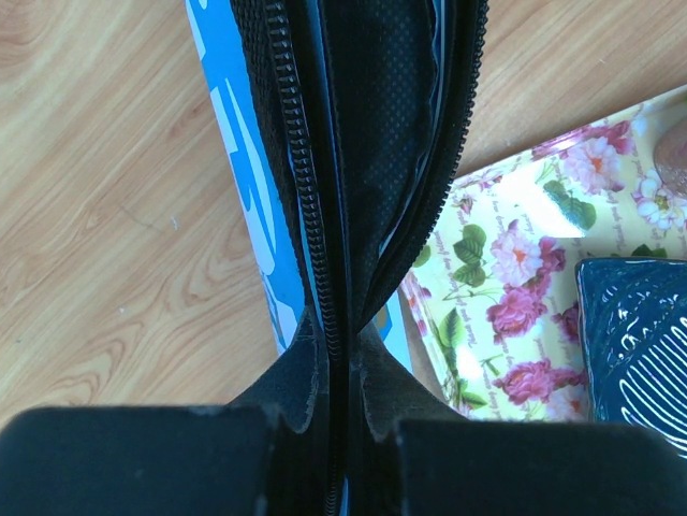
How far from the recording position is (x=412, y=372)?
0.951ft

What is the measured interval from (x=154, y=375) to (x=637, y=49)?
336 millimetres

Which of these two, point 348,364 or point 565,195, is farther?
point 565,195

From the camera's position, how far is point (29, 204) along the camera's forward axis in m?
0.265

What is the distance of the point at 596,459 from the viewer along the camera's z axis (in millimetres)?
31

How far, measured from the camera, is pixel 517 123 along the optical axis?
25.6 centimetres

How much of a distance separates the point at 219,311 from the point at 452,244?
144 millimetres

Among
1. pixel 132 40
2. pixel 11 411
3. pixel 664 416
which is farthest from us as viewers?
pixel 11 411

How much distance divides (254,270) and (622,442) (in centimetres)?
25.4

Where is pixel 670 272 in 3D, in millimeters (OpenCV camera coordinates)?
(171, 8, 240)

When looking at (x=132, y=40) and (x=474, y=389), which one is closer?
(x=132, y=40)

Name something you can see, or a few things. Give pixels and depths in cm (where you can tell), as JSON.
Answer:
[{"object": "cloth", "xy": [526, 247], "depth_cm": 26.9}, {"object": "bag", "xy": [237, 161]}]

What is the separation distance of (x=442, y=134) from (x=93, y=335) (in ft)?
0.854

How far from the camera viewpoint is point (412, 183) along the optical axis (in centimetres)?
11.1

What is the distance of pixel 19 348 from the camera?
0.285 m

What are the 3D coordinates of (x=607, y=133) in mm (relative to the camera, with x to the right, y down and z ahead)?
(146, -69, 255)

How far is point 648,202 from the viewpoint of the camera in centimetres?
26.3

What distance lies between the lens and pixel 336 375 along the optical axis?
9.2 cm
